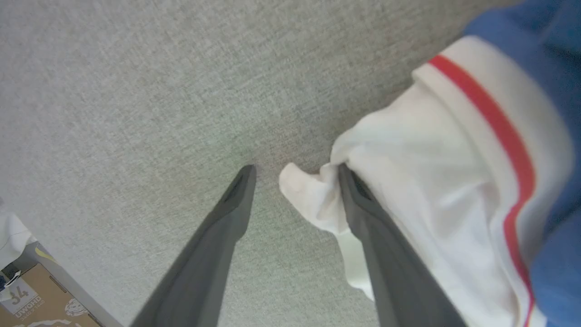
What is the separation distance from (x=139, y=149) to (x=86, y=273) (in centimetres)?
14.4

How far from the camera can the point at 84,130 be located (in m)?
0.10

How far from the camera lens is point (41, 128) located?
10.8 cm

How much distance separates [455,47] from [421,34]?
1.1 centimetres

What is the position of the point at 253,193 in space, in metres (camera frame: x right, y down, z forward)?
(-0.015, 0.016, 0.091)

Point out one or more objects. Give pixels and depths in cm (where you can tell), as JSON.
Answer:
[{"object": "grey cushion", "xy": [114, 91], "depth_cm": 9.0}, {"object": "white sleeve", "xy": [431, 181]}]

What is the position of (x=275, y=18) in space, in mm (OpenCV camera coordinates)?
(-4, -43, 69)

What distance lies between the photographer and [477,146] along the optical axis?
6.7 centimetres

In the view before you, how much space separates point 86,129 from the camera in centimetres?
10.2

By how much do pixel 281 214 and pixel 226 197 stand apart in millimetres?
30

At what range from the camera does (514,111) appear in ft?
0.20

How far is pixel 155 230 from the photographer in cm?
12.1

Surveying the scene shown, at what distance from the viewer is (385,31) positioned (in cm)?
6.4

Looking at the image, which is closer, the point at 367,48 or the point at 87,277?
the point at 367,48

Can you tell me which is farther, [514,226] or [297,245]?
[297,245]

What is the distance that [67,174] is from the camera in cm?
11.9

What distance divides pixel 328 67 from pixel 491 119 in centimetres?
5.1

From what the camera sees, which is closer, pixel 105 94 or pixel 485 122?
pixel 485 122
